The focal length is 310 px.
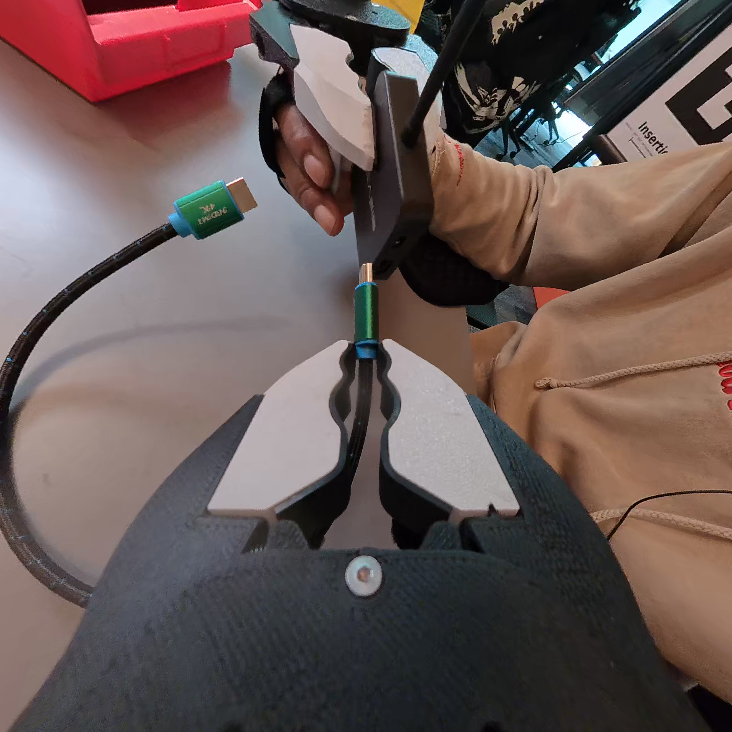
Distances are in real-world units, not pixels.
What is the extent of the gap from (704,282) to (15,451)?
0.47m

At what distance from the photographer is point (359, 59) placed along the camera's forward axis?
0.17m

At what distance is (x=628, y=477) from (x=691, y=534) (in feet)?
0.14

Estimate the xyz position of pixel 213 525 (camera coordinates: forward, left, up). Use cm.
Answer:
(6.1, 3.0, -3.1)

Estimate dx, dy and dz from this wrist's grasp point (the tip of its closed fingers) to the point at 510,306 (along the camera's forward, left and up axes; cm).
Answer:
(180.1, -91.7, 36.9)

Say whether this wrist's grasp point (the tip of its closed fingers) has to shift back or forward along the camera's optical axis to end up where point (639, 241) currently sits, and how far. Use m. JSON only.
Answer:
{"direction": "forward", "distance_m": 0.154}

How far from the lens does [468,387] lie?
0.33 meters

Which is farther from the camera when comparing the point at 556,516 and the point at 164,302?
the point at 164,302

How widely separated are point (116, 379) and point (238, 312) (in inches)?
3.38

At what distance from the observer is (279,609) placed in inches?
1.81

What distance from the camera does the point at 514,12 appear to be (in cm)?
67.9

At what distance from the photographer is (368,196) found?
5.50 inches

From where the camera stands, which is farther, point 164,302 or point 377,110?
point 164,302

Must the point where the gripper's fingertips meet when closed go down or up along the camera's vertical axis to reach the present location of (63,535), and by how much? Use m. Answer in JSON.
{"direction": "down", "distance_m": 0.088}

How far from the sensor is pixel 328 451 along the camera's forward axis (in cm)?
7.6

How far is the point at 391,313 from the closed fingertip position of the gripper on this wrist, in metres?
0.17

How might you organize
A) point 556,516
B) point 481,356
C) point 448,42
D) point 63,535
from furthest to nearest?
1. point 481,356
2. point 63,535
3. point 448,42
4. point 556,516

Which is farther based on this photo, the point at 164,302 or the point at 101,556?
the point at 164,302

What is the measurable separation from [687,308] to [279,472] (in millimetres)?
347

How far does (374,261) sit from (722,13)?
67.3cm

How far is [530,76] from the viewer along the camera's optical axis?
75.5 cm

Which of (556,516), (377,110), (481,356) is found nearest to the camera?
(556,516)

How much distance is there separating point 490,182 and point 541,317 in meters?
0.15

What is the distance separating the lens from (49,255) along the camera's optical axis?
0.18m

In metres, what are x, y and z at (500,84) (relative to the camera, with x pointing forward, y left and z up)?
(0.756, -0.330, 0.692)

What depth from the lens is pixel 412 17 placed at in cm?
51.9

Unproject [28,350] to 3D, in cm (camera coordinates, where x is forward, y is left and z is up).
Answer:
(15.0, 16.5, 0.8)
